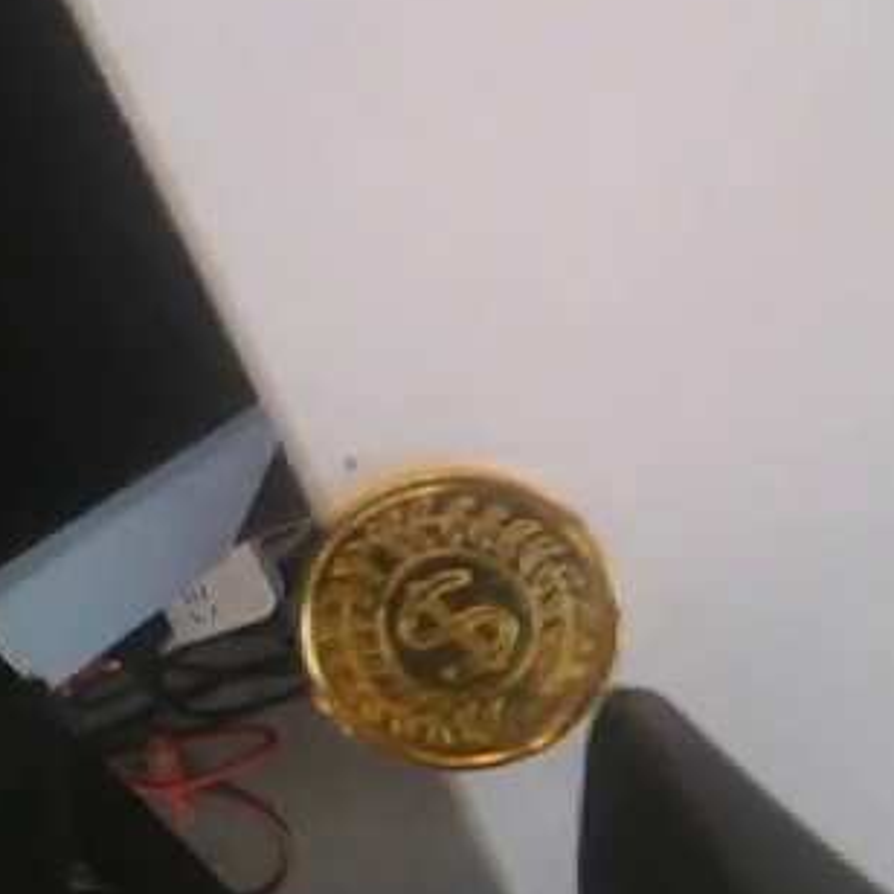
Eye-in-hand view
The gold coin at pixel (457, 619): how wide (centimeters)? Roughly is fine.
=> About 3 centimeters.
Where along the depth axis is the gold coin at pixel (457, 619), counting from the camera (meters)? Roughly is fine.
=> About 0.15 meters.
